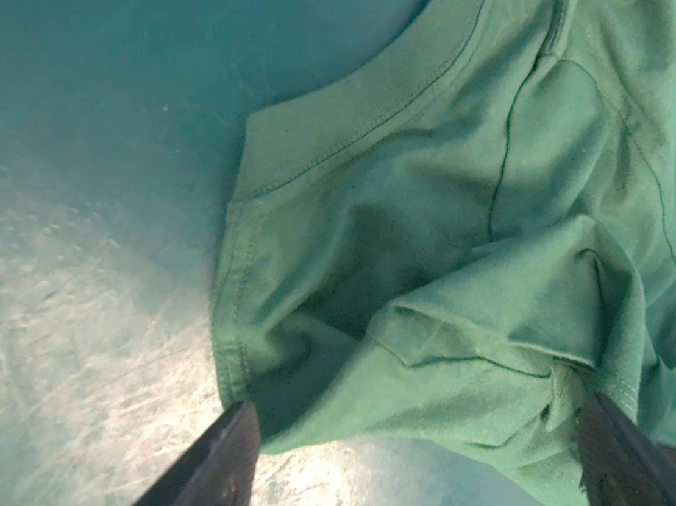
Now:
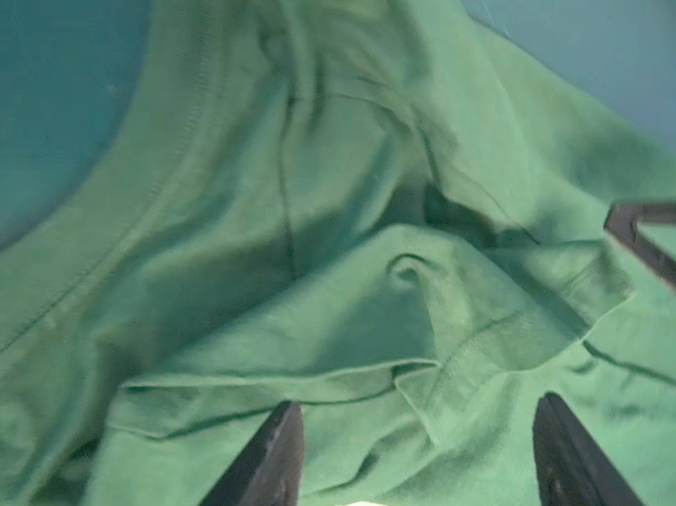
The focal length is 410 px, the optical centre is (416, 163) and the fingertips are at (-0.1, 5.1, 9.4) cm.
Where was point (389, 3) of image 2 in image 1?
out of view
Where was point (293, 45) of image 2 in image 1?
[566, 4]
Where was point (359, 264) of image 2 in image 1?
[561, 245]
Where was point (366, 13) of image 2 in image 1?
out of view
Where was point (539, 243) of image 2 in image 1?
out of view
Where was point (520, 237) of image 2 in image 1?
[667, 259]
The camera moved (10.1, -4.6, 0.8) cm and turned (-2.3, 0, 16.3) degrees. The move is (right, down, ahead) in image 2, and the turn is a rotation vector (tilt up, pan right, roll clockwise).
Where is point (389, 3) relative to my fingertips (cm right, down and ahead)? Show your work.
Same point in image 1: out of view, so can't triangulate
Estimated depth ≈ 19.1 cm
Right of the camera ≈ -1.3 cm
Down from the camera ≈ -7.0 cm
From the fingertips = (right, down, depth) - fingertips = (-1.3, -7.0, 19.1) - (-0.1, 5.1, 9.4) = (-1.2, -12.1, 9.7) cm
If I closed now, would that point be between the fingertips? no
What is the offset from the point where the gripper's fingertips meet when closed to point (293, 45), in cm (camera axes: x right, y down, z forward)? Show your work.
Same point in image 1: (566, 4)
Lens distortion: small
Without the rotation = (566, 4) rotated by (2.3, 0, -16.3) degrees = (515, -52)
Parallax in x = 515 - 293 = 222 px
Pixels from centre = 515 - 416 = 99 px
Depth = (focal length · move right - pixels from centre · move ahead) / parallax = (410 · 10.1 - 99 · 0.8) / 222 = (4141 - 79.2) / 222 = 4061.8 / 222 = 18.3 cm
Right of the camera ≈ -5.5 cm
Down from the camera ≈ -4.9 cm
From the fingertips = (right, down, depth) - fingertips = (-5.5, -4.9, 18.3) - (-0.1, 5.1, 9.4) = (-5.4, -10.0, 8.9) cm
If I closed now, would that point be between the fingertips? no
